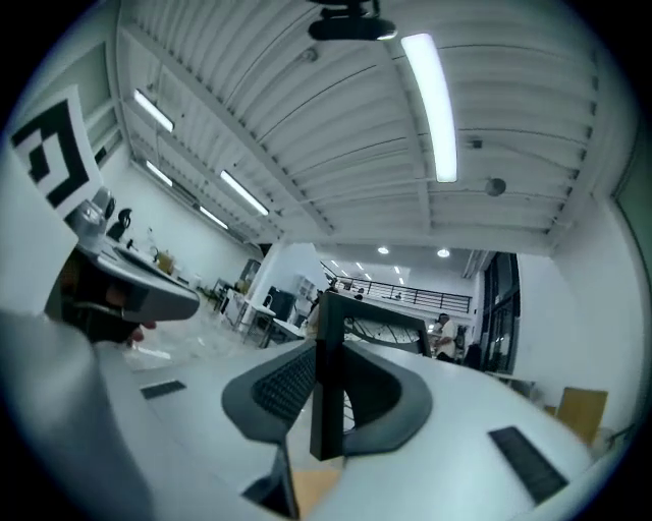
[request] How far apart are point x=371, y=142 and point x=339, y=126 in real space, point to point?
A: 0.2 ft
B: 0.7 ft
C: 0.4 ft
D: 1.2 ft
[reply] D
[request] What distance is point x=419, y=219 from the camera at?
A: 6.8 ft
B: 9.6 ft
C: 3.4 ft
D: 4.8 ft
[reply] A
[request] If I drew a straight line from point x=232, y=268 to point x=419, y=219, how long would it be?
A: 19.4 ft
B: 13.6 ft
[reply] A
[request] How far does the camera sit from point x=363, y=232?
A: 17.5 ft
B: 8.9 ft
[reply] B
